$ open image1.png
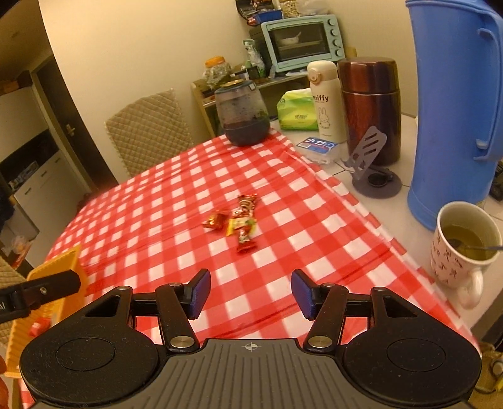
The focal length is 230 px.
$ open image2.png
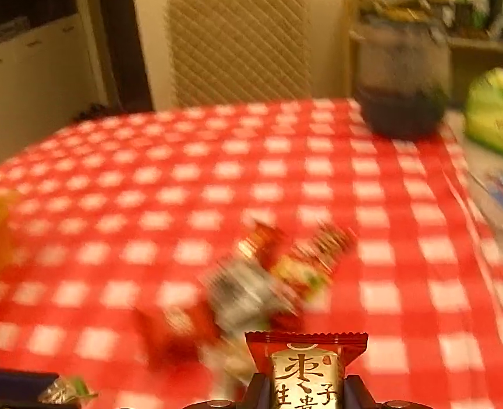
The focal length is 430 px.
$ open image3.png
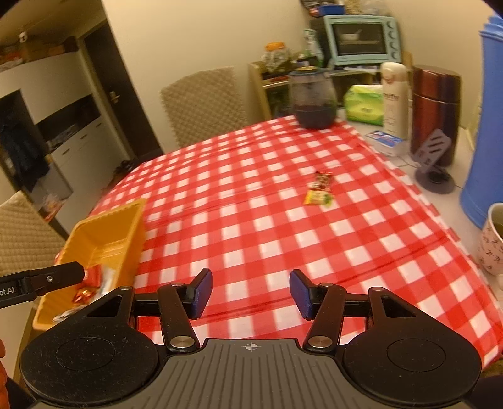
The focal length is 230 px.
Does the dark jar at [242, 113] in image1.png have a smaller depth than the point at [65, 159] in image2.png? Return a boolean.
true
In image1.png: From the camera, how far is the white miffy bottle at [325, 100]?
about 425 millimetres
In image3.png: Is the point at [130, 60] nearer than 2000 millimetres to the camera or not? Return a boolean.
true
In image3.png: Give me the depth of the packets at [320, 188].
about 395 millimetres
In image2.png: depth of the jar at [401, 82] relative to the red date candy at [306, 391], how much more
about 396 millimetres
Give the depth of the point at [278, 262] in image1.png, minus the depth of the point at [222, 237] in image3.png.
-79 millimetres
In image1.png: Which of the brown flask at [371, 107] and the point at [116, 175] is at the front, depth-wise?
the brown flask at [371, 107]
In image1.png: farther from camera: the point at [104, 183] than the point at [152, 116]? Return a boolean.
true
